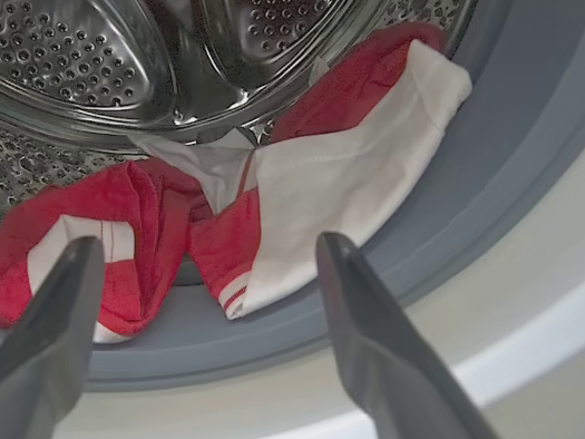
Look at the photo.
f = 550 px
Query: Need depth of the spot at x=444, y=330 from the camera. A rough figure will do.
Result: 273 mm
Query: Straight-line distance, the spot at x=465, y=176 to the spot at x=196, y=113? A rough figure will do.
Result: 370 mm
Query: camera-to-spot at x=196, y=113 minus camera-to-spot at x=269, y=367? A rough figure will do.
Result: 268 mm
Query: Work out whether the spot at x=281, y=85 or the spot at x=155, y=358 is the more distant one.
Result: the spot at x=281, y=85
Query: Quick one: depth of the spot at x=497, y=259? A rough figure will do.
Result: 260 mm
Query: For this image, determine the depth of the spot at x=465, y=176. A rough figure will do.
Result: 227 mm
